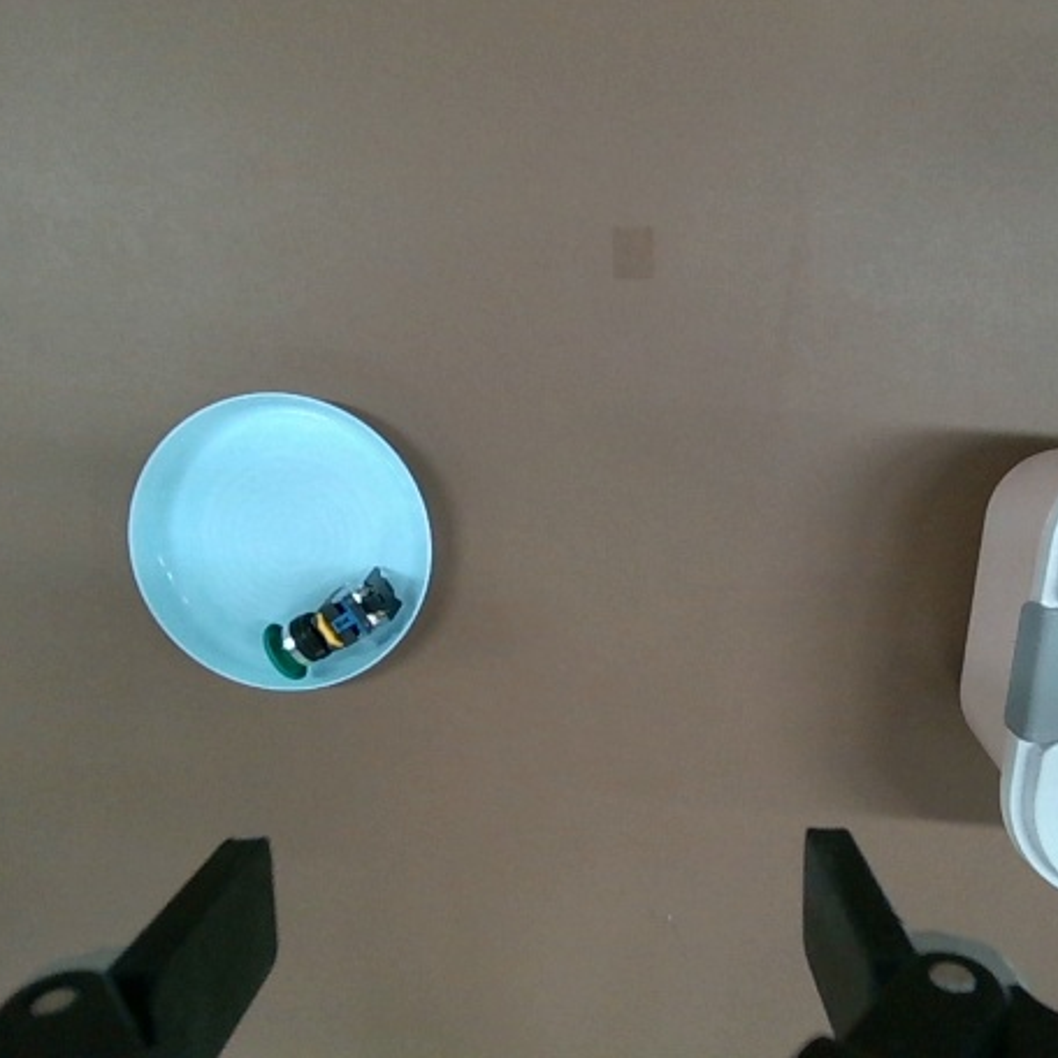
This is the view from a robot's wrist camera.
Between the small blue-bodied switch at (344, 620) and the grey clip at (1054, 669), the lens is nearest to the grey clip.
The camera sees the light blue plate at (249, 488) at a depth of five hundred fifty-one millimetres.
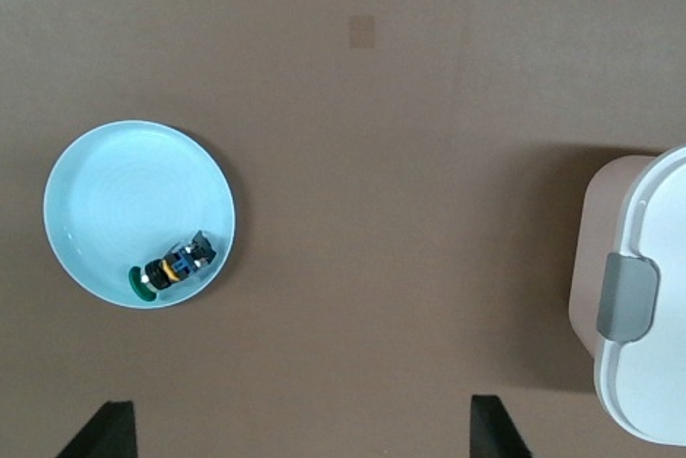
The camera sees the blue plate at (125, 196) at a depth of five hundred fifty-three millimetres.
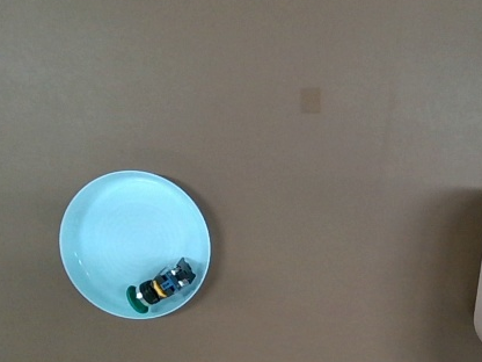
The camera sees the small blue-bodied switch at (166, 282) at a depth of five hundred thirty-one millimetres.
